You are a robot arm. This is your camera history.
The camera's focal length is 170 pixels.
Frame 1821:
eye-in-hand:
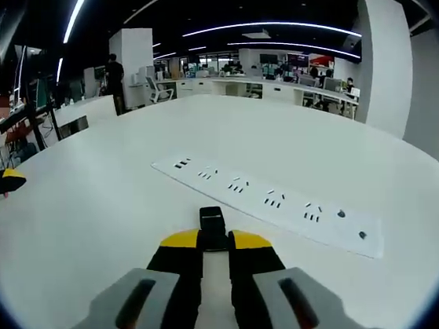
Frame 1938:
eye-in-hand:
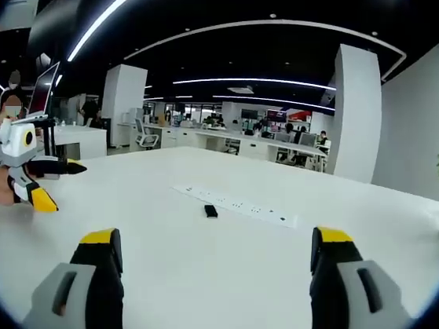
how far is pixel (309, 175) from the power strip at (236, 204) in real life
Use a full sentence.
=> distance from the power strip at (236, 204) to pixel (309, 175) is roughly 47.5cm
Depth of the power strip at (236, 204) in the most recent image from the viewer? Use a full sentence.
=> The photo places the power strip at (236, 204) in the most recent image at a depth of 35.8cm.
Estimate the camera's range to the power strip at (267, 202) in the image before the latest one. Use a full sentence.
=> The depth at the power strip at (267, 202) in the image before the latest one is 16.1cm.
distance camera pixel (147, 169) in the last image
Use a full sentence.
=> The camera is separated from pixel (147, 169) in the last image by 52.0cm.
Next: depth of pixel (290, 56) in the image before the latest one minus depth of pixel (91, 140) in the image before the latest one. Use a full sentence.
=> The front-to-back separation from pixel (91, 140) in the image before the latest one back to pixel (290, 56) in the image before the latest one is 297.6cm.
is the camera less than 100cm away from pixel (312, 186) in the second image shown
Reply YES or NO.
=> YES
